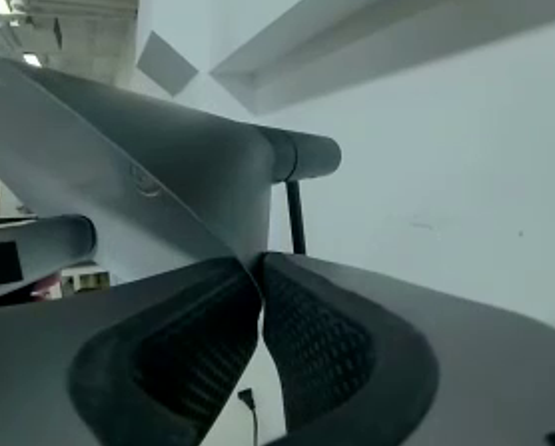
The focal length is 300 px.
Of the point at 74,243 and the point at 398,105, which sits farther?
the point at 398,105

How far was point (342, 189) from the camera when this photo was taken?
0.689m

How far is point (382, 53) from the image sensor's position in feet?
1.667

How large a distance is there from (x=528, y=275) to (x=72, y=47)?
17.791 ft

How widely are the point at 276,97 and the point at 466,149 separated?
1.867 ft

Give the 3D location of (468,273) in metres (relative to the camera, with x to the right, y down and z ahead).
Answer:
(0.309, 0.099, 0.480)

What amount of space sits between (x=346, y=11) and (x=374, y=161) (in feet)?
1.054

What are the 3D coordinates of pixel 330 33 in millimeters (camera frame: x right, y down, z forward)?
(130, -430, 599)

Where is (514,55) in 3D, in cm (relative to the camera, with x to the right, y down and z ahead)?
(34.8, -20.8, 32.4)

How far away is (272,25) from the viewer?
1.781 ft

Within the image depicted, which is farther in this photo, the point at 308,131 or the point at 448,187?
the point at 308,131

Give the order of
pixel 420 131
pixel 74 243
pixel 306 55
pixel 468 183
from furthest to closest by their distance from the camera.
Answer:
pixel 306 55 → pixel 420 131 → pixel 468 183 → pixel 74 243

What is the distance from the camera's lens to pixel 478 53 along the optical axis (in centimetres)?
36.5

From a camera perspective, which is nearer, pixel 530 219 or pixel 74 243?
pixel 74 243

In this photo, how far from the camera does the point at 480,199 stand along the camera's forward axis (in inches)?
17.14

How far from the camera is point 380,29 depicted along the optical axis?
49.3 centimetres

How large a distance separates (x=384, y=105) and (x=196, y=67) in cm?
61.2

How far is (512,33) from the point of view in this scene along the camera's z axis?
1.027ft

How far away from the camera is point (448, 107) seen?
0.437m

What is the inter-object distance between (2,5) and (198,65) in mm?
3106

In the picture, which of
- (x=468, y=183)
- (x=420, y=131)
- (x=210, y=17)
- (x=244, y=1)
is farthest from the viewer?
(x=210, y=17)

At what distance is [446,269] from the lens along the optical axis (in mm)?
513

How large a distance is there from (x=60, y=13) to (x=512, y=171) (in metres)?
3.767
